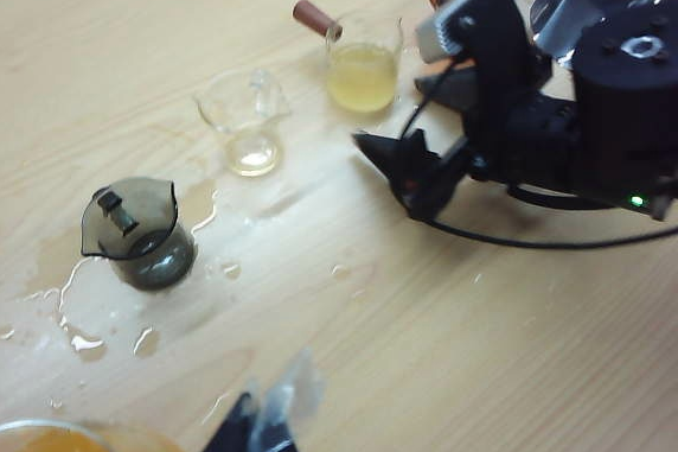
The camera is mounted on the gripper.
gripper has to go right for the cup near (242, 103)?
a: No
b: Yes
a
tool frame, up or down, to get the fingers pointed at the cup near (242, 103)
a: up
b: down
b
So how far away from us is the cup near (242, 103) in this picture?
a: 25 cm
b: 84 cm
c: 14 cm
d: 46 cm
d
